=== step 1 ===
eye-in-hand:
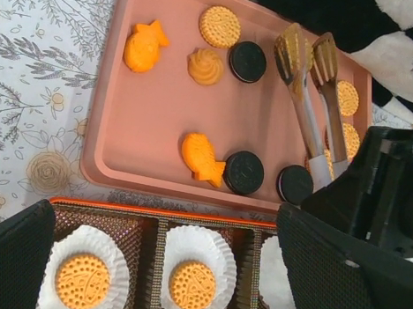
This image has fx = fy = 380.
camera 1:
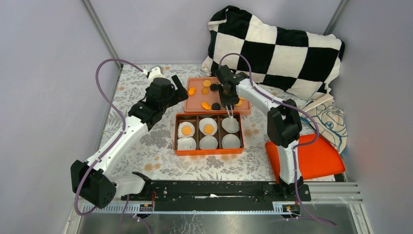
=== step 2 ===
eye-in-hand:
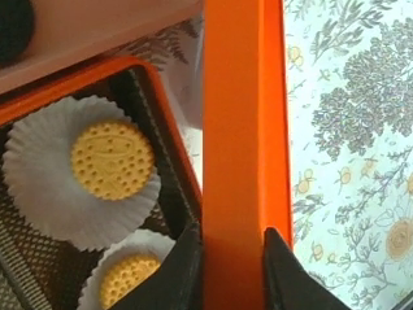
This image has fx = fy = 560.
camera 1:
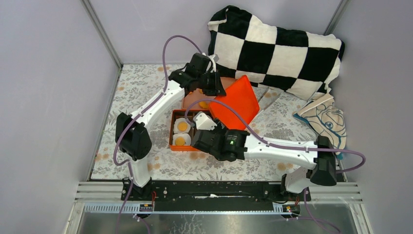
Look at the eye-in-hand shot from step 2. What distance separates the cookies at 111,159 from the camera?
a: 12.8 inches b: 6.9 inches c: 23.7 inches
a
